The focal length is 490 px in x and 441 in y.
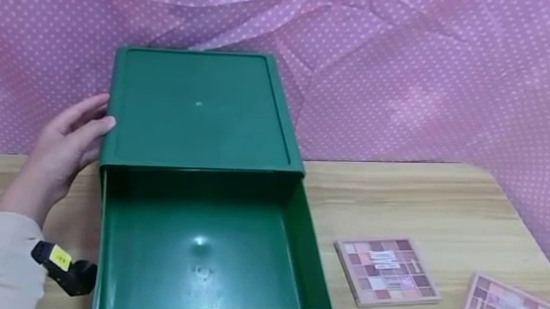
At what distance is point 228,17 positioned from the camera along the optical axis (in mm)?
564

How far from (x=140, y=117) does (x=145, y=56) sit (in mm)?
142

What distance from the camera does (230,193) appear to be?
49.5cm

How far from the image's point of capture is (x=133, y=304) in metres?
0.399

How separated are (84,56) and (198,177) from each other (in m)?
0.242

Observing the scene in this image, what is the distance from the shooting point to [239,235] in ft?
1.531

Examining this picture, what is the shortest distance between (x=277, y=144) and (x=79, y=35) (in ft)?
0.959

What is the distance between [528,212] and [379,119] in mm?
264

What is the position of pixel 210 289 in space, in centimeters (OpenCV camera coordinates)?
(-5.7, 13.3, 42.5)

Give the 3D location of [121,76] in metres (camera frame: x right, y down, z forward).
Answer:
(-0.163, -0.093, 0.503)

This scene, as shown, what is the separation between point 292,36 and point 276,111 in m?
0.157

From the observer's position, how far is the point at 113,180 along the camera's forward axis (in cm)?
47.0

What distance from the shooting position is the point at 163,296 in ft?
1.343

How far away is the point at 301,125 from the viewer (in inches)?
28.91

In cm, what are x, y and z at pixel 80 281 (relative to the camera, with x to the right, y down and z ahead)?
(-15.7, 11.5, 37.2)

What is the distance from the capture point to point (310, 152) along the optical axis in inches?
30.53

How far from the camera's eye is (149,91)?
1.641 feet

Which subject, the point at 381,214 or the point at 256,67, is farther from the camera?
the point at 381,214

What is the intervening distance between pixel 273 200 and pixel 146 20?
0.272 m

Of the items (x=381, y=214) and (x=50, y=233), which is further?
(x=381, y=214)
